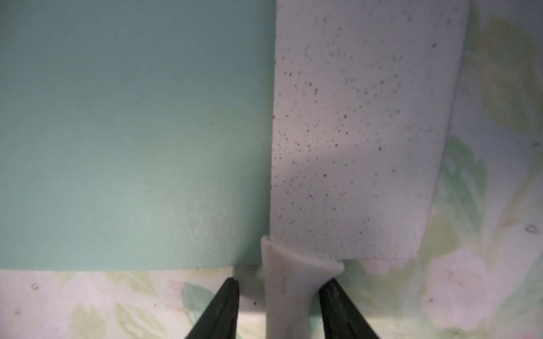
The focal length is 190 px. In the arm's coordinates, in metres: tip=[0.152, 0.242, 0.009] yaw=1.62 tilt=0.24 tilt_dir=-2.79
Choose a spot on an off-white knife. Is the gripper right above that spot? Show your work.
Off-white knife: pixel (352, 132)
Where the gripper would land: (273, 282)
Offset right in the picture ≈ 0.031 m
Offset up in the picture ≈ 0.070 m
Picture right, in the arm's axes = (cos(yaw), sin(yaw)) = (cos(1.62), sin(1.62)) = (-0.049, 0.999)
Picture up, in the arm's axes = (-sin(yaw), cos(yaw)) = (-0.999, -0.049)
Move = offset right · picture right + offset up · picture up = 0.031 · (-0.049, 0.999) + 0.070 · (-0.999, -0.049) = (-0.071, 0.028) m
New position = tip + move = (0.152, 0.242) + (-0.071, 0.028) = (0.081, 0.270) m
Length of the move = √((-0.071)² + 0.028²) = 0.076 m
Lined up (within 0.02 m)? 0.076 ≥ 0.02, so no
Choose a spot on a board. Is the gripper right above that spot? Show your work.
Board: pixel (132, 132)
Where the gripper would land: (273, 282)
Offset right in the picture ≈ -0.060 m
Offset up in the picture ≈ 0.069 m
Picture right, in the arm's axes = (cos(yaw), sin(yaw)) = (cos(1.62), sin(1.62)) = (-0.049, 0.999)
Picture up, in the arm's axes = (-sin(yaw), cos(yaw)) = (-0.999, -0.049)
Move = offset right · picture right + offset up · picture up = -0.060 · (-0.049, 0.999) + 0.069 · (-0.999, -0.049) = (-0.066, -0.063) m
New position = tip + move = (0.152, 0.242) + (-0.066, -0.063) = (0.086, 0.179) m
Length of the move = √((-0.066)² + (-0.063)²) = 0.091 m
Lined up (within 0.02 m)? 0.091 ≥ 0.02, so no
